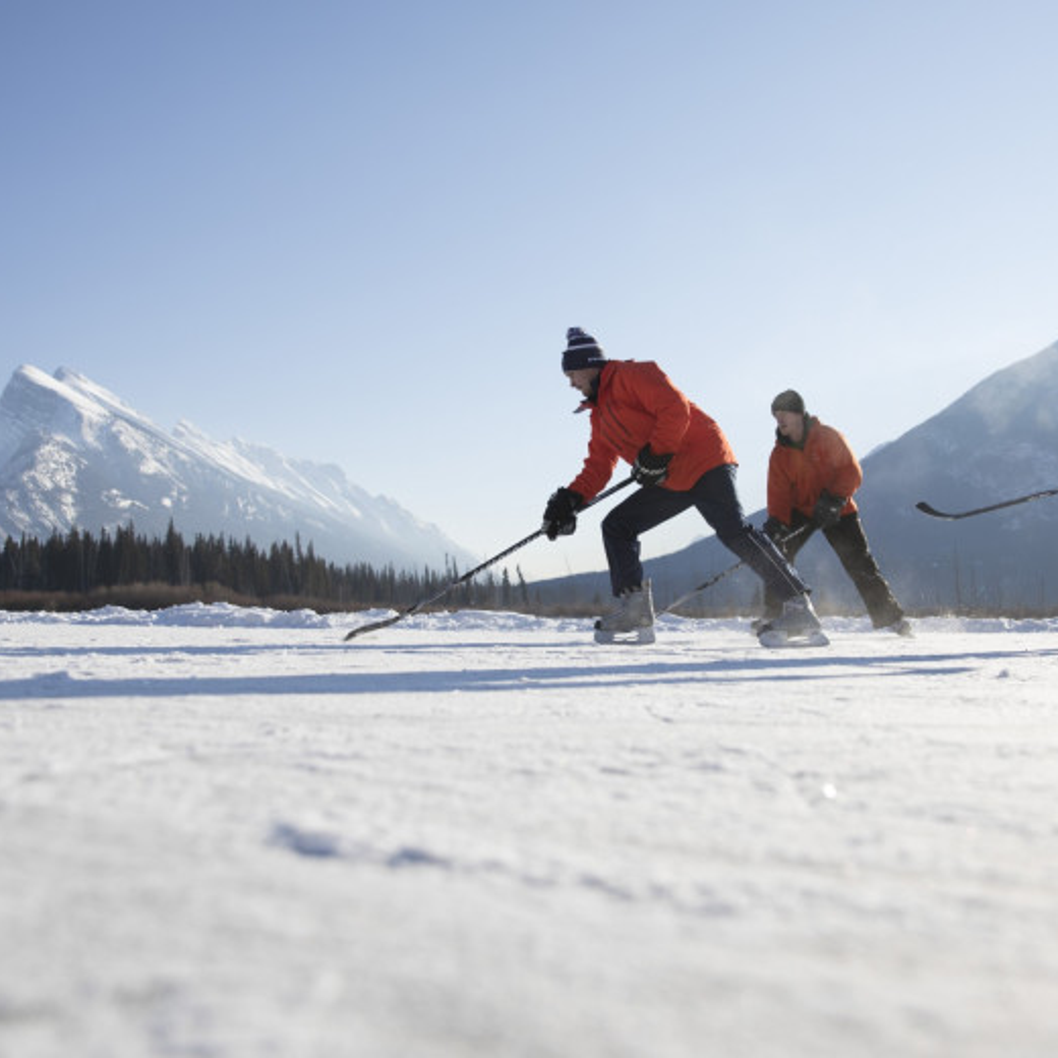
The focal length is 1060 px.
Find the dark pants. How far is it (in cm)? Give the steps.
Position in the image: (715, 515)
Edge pixels: (605, 519), (778, 548)
Apparent span = √((778 − 605)² + (548 − 519)²) = 175 px
Actual span ≈ 77.4 cm
Depth = focal length × actual span ÷ apparent span = 1060 × 77.4 ÷ 175 = 468.8 cm
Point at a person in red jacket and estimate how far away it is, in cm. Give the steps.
Position in the image: (666, 491)
Edge pixels: (568, 332), (768, 641)
Apparent span = √((768 − 568)² + (641 − 332)²) = 368 px
Actual span ≈ 161.2 cm
Depth = focal length × actual span ÷ apparent span = 1060 × 161.2 ÷ 368 = 464.3 cm
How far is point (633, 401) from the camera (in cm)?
454.9
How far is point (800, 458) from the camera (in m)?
5.772
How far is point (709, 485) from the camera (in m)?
4.640
